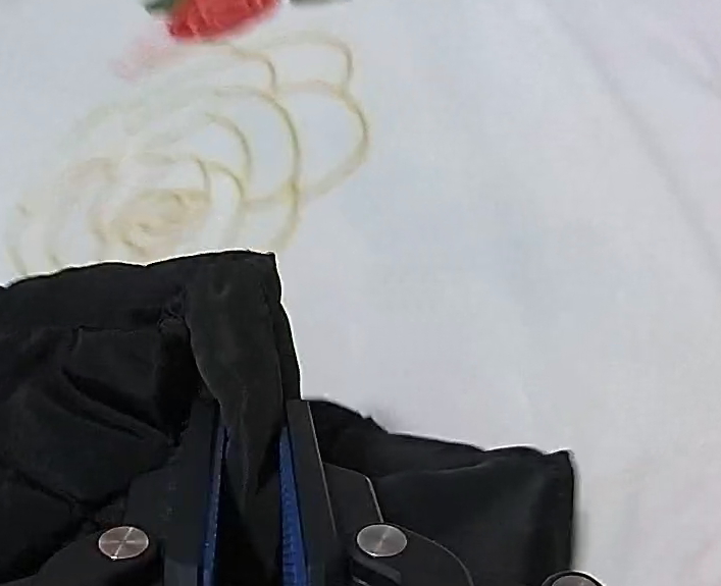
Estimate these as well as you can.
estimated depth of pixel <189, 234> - 28cm
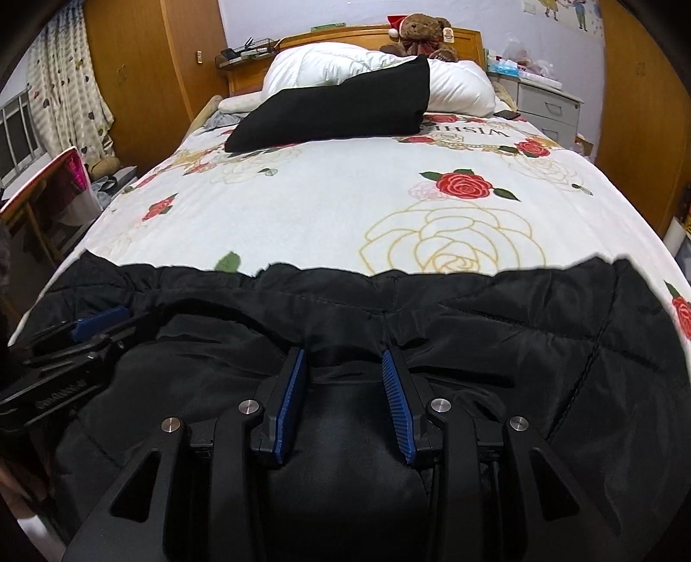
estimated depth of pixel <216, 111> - 101cm
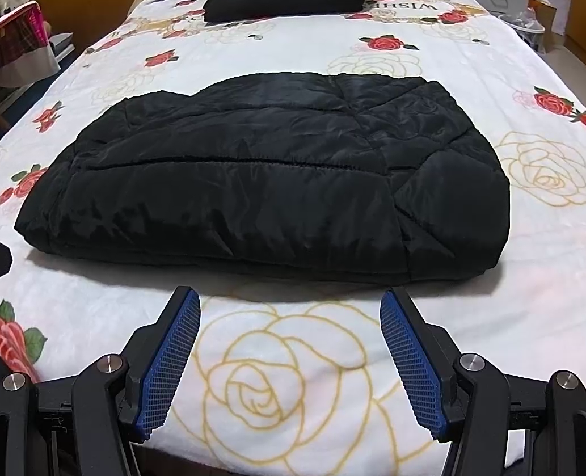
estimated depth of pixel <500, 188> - 24cm
